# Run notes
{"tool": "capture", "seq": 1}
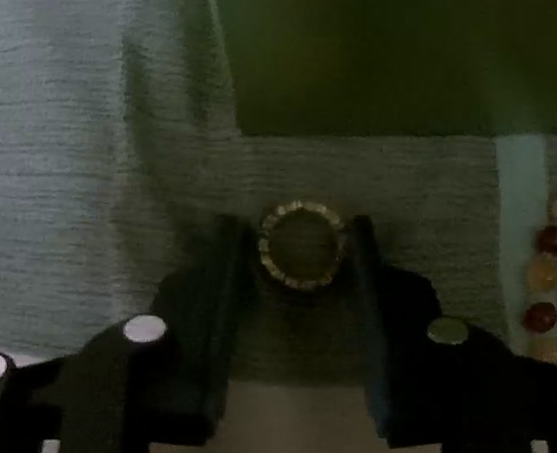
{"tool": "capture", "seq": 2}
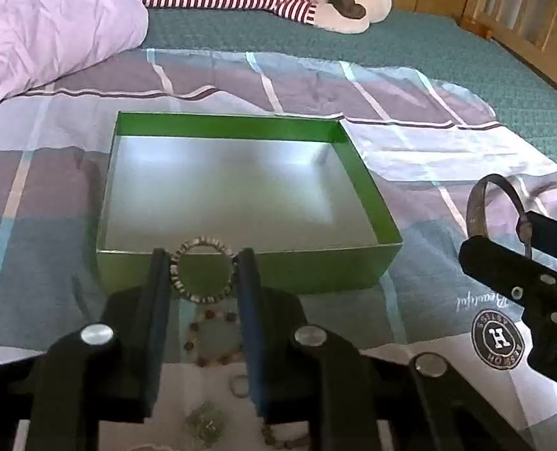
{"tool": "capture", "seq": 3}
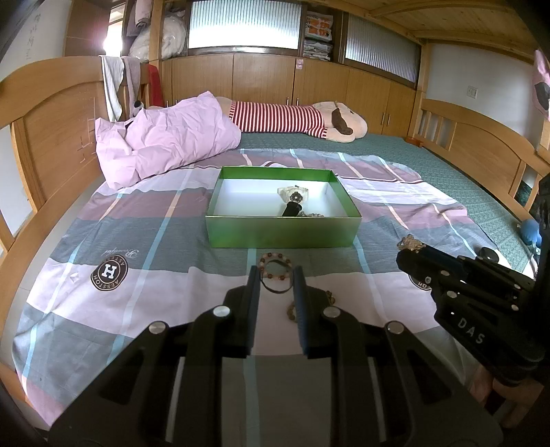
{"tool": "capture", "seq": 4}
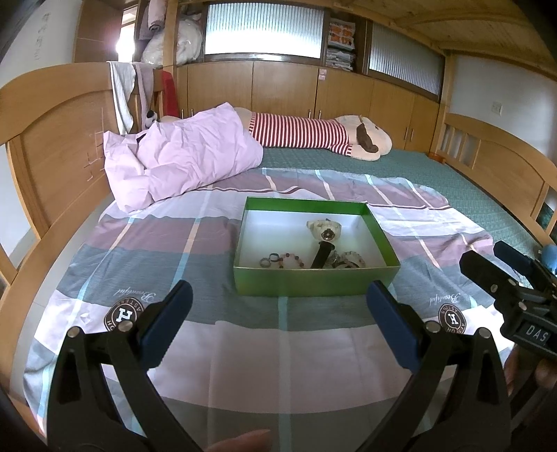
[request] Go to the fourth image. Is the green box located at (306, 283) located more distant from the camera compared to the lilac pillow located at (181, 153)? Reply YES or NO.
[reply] NO.
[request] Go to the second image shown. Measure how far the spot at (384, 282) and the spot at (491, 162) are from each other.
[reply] Around 39.5 centimeters, point to point.
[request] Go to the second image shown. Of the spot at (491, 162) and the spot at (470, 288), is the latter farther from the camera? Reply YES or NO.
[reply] NO.
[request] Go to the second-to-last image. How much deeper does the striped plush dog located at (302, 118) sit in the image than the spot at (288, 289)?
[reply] I'd say 72.9 centimeters.
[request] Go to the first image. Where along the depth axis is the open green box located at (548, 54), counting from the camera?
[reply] The depth is 8.8 centimeters.
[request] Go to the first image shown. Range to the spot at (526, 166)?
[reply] The spot at (526, 166) sits about 12.6 centimeters away.
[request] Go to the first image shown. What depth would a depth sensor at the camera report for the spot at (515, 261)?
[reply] Estimated at 12.1 centimeters.
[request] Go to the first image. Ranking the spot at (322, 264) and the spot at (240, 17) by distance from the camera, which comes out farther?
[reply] The spot at (322, 264) sits farther back.
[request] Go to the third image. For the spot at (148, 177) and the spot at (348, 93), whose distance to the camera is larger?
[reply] Farther: the spot at (348, 93)
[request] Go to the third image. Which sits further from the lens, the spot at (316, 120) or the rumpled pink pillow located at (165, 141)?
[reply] Farther: the spot at (316, 120)
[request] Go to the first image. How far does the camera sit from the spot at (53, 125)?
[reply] Its depth is about 13.1 centimeters.
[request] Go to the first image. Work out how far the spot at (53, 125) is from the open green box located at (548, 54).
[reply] 12.2 centimeters
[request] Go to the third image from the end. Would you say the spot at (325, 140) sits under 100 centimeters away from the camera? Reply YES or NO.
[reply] YES.
